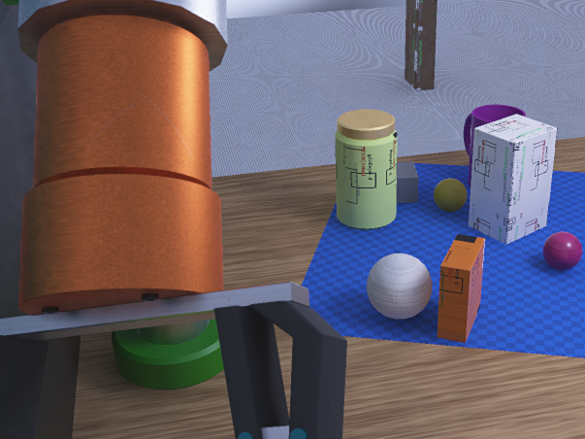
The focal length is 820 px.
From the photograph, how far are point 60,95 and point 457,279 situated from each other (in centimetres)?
56.9

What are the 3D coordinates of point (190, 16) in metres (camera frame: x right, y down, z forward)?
(-0.032, -0.064, 0.259)

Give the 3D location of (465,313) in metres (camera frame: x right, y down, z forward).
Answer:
(0.165, 0.090, 0.776)

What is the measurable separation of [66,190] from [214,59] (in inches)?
3.18

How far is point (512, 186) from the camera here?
926 millimetres

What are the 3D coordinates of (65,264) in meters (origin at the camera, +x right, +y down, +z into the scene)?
(-0.062, 0.012, 0.230)

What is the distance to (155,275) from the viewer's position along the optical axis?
230 mm

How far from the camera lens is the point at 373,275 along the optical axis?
815 millimetres

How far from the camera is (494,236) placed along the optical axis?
3.188 ft

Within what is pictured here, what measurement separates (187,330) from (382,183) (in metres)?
0.333

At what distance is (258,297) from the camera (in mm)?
231

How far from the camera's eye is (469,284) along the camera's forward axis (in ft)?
2.494

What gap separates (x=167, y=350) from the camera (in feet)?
2.458

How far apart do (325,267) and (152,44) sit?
0.694 meters

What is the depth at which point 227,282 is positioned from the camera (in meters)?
0.915

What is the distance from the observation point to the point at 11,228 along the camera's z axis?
0.555m

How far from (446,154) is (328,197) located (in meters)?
0.224
